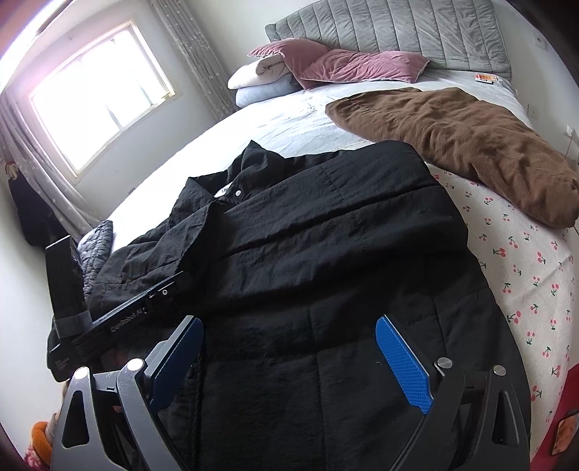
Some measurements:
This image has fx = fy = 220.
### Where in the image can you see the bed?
(274,123)

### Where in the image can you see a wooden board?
wooden board not found

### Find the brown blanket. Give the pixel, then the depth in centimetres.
(459,145), 22.6 cm

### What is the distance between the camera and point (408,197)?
19.1 cm

